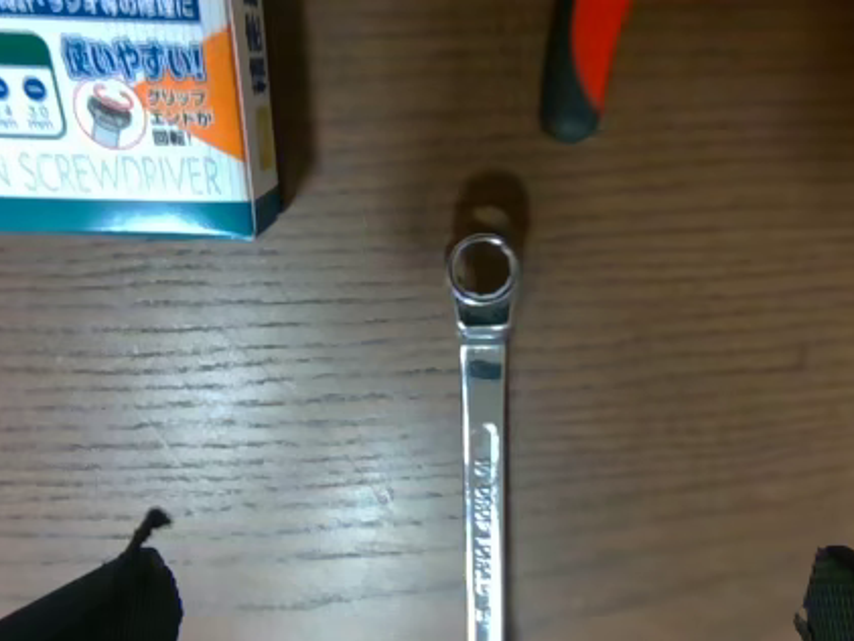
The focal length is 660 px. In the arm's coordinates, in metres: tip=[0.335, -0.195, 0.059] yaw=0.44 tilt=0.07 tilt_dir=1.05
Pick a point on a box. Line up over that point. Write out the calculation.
Box: pixel (51, 114)
Going straight down, the gripper lands at: (469, 399)
Offset right in the picture ≈ -0.072 m
Offset up in the picture ≈ 0.065 m
Picture right, in the arm's axes = (cos(yaw), sin(yaw)) = (cos(0.44), sin(0.44)) = (0.905, 0.426)
Picture up, in the arm's axes = (-sin(yaw), cos(yaw)) = (-0.426, 0.905)
Move = offset right × picture right + offset up × picture up = -0.072 × (0.905, 0.426) + 0.065 × (-0.426, 0.905) = (-0.093, 0.028) m
Target = tip + move = (0.335, -0.195) + (-0.093, 0.028) = (0.242, -0.167) m
Length of the move = √((-0.093)² + 0.028²) = 0.097 m
Lined up before moving (within 0.02 m)? 0.097 ≥ 0.02, so no
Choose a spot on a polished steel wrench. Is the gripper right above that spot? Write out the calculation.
Polished steel wrench: pixel (483, 307)
Going straight down, the gripper lands at: (469, 399)
Offset right in the picture ≈ 0.003 m
Offset up in the picture ≈ 0.026 m
Picture right, in the arm's axes = (cos(yaw), sin(yaw)) = (cos(0.44), sin(0.44)) = (0.905, 0.426)
Picture up, in the arm's axes = (-sin(yaw), cos(yaw)) = (-0.426, 0.905)
Move = offset right × picture right + offset up × picture up = 0.003 × (0.905, 0.426) + 0.026 × (-0.426, 0.905) = (-0.008, 0.025) m
Target = tip + move = (0.335, -0.195) + (-0.008, 0.025) = (0.327, -0.170) m
Length of the move = √((-0.008)² + 0.025²) = 0.026 m
Lined up (within 0.02 m)? 0.026 ≥ 0.02, so no
